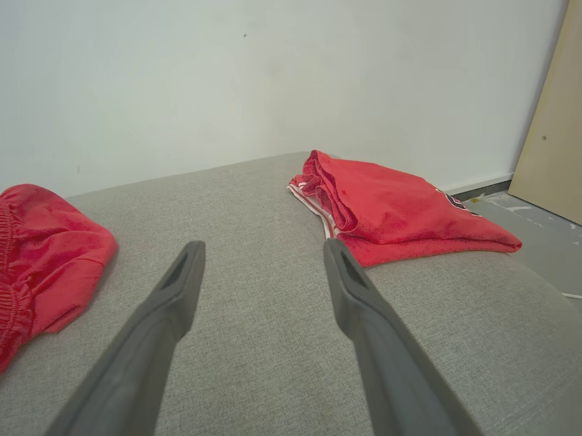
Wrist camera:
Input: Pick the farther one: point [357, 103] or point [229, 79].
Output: Point [357, 103]
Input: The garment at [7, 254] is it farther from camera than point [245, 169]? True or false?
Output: False
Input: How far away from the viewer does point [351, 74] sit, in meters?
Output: 0.714 metres
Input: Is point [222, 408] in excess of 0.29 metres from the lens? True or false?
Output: False
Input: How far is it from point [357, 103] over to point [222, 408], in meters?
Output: 0.730 metres
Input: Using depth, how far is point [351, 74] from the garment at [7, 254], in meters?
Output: 0.713 metres
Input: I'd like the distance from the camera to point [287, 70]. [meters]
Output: 0.663 metres
